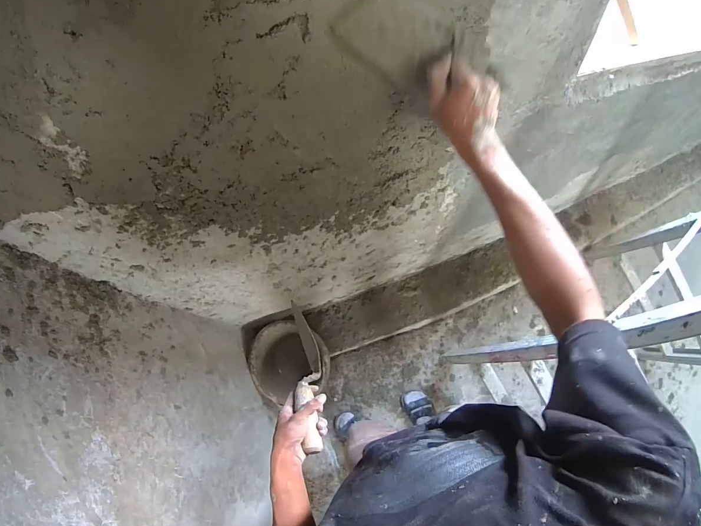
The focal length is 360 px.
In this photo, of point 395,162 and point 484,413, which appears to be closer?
point 484,413

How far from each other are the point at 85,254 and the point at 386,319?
1092 mm

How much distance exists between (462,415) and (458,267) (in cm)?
100.8

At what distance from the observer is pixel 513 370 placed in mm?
1347

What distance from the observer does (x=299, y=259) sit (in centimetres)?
87.5

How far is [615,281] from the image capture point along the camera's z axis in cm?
138.7

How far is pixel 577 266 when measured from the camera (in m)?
0.350

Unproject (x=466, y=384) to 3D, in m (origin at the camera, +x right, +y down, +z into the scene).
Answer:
(0.474, 0.516, 1.398)

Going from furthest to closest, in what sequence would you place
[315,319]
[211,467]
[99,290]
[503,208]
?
[315,319] → [211,467] → [99,290] → [503,208]

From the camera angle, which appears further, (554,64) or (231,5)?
(554,64)

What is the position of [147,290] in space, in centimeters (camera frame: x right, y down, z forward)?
(-45.9, 7.3, 72.9)

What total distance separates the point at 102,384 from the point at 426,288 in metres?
1.178

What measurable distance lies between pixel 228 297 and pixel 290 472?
565 millimetres

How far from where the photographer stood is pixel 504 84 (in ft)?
1.496

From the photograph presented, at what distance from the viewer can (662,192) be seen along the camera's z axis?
4.267ft

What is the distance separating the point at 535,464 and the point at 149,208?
0.550m

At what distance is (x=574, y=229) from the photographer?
137.7cm

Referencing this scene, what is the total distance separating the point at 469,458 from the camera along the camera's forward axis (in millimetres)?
303

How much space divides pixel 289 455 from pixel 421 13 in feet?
2.018

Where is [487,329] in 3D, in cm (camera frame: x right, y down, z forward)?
(57.1, 29.0, 143.4)

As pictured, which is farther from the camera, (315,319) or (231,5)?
(315,319)

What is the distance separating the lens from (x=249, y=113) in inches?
14.54

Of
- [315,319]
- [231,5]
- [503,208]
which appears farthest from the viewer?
[315,319]
